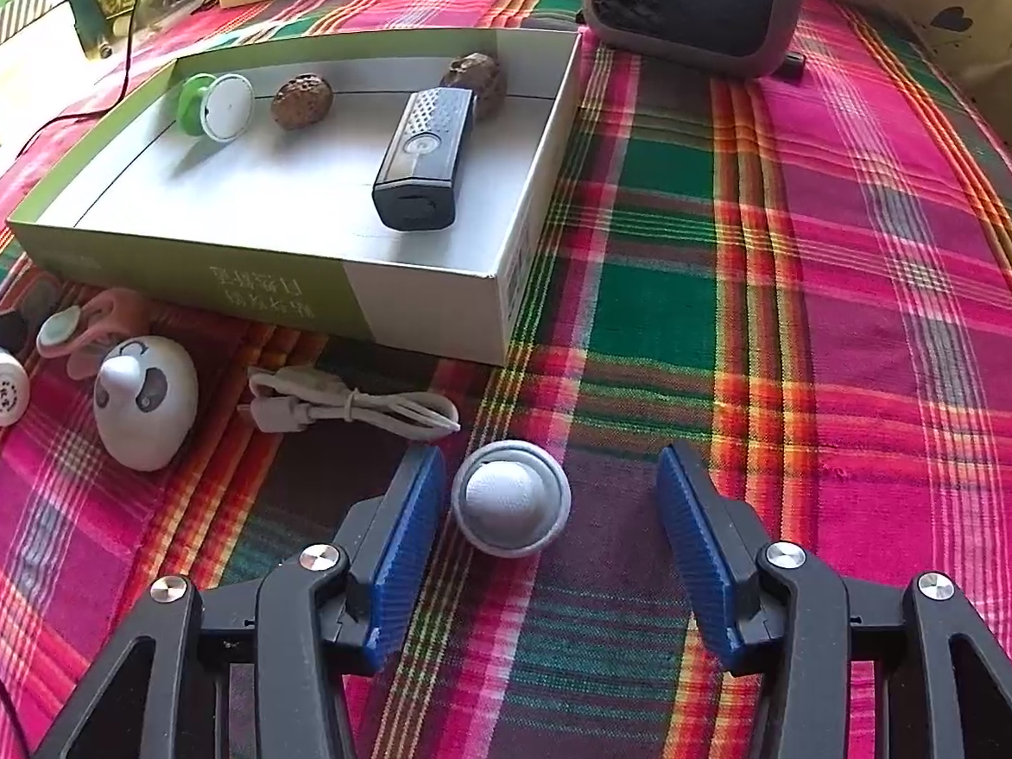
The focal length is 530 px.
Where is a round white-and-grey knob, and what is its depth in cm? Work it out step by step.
Pixel: (512, 501)
Edge pixels: (450, 499), (572, 499)
Size in pixels = 572 - 450 = 122 px
Physical size ≈ 2.5 cm
Distance from the camera = focal length · physical size / size in pixels = 530 · 2.5 / 122 = 10.9 cm
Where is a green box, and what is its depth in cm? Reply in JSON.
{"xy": [249, 276], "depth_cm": 13.2}
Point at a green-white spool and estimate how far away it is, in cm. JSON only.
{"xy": [218, 104], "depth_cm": 20.6}
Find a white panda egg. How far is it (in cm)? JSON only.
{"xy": [145, 401], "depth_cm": 11.7}
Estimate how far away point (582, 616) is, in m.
0.11
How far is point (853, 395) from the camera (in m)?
0.14
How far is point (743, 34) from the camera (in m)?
0.22
